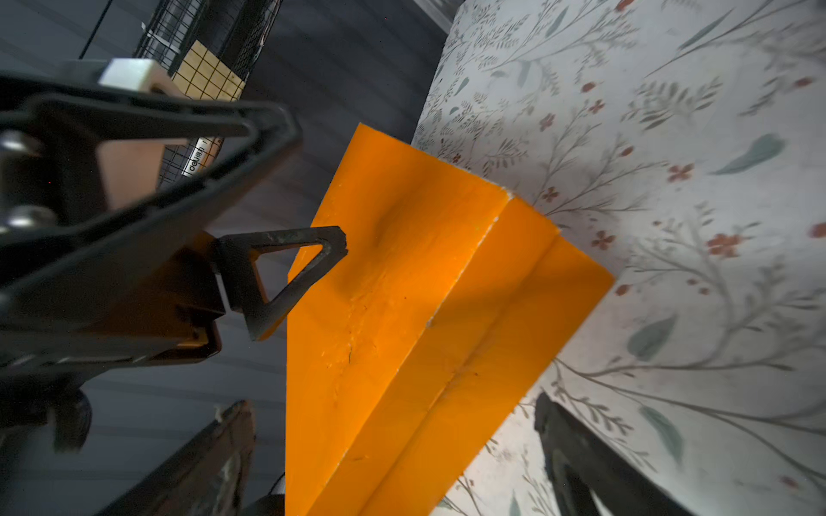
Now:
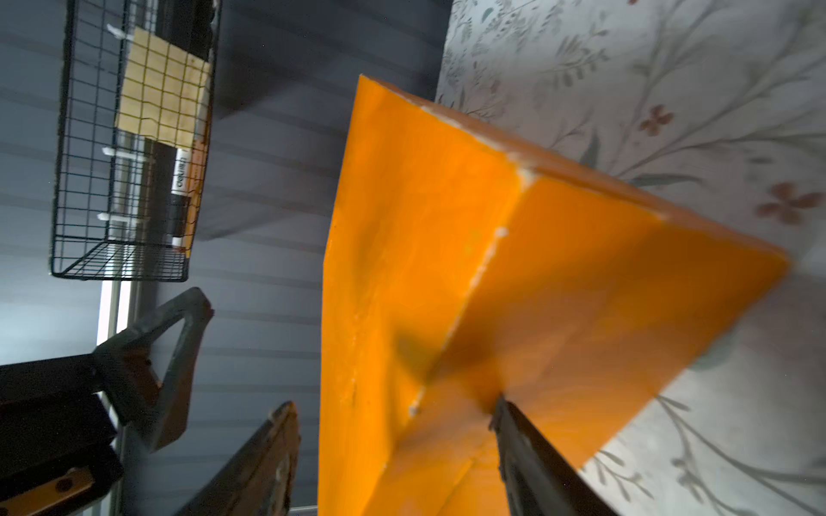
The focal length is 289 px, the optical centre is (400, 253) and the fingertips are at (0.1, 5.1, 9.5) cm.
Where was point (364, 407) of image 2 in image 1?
[367, 353]
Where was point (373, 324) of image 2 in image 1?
[376, 296]
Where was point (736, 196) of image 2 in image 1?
[584, 236]
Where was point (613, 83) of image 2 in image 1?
[530, 171]
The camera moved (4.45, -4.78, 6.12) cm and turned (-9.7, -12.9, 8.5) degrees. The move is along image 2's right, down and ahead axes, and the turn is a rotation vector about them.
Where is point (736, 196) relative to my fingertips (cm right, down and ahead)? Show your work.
Match in image 1: (584, 236)
Lens distortion: small
Corrected for the turn = (584, 236) rotated by (9.7, 12.9, -8.5) degrees = (693, 137)
Parallax in y = 137 - 196 = -59 px
Pixels from centre = 137 - 253 = -116 px
Depth = (focal length × move down - pixels from centre × move ahead) / parallax = (289 × (-4.78) - (-116) × 6.12) / (-59) = (-1381.42 - (-709.92)) / (-59) = -671.5 / (-59) = 11.4 cm
Right of the camera ≈ 13.3 cm
Down from the camera ≈ -2.1 cm
Offset = (right, down, depth) - fingertips = (13.3, -2.1, 11.4) - (0.1, 5.1, 9.5) = (13.2, -7.2, 1.9) cm
If I closed now, would that point be between the fingertips? no
